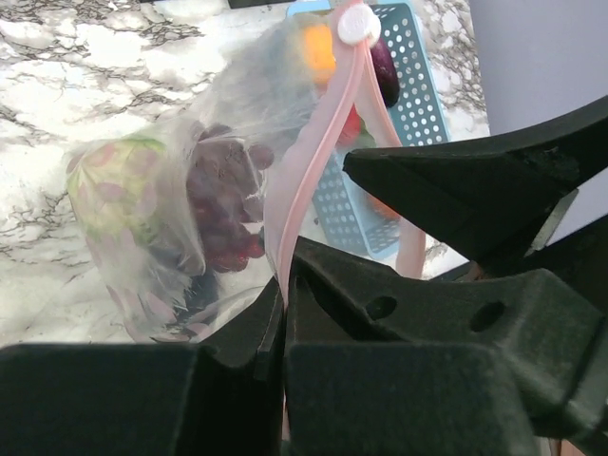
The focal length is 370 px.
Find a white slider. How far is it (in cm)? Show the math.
Position in the image: (359, 24)
Opposite edges: (339, 22), (380, 26)
Size in the image = sqrt((380 - 339)**2 + (26 - 22)**2) = 41 px
Real size ~ 1.7 cm
Distance = focal length * real size / size in the image = 370 * 1.7 / 41 = 15.3 cm
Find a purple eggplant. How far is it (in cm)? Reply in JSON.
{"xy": [385, 68], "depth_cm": 49.6}
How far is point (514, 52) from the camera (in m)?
0.692
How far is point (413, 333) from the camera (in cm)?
8.0
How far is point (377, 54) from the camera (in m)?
0.482
